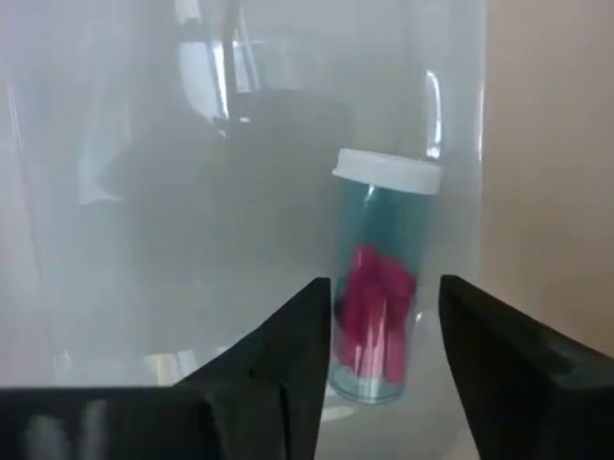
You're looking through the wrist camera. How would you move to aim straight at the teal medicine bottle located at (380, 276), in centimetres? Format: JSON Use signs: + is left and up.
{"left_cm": 0.4, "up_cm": 0.7}
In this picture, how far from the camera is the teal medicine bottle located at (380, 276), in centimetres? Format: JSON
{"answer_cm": 10.6}
